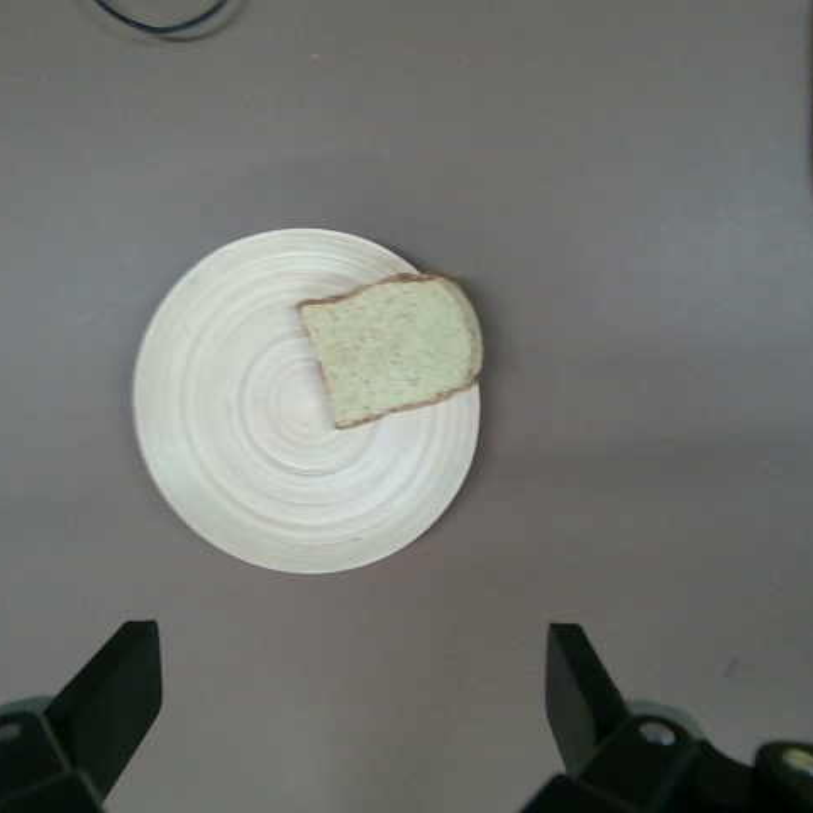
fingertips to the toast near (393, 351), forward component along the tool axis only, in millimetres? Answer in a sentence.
The gripper's remaining advance to be level with the toast near (393, 351) is 394 millimetres.

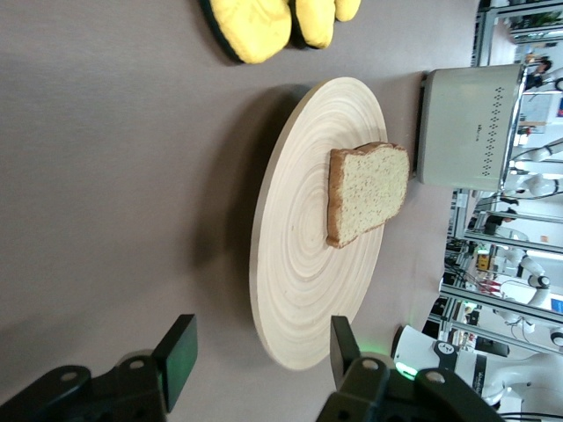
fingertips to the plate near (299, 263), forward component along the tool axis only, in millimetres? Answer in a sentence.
The gripper's remaining advance to be level with the plate near (299, 263) is 201 millimetres.

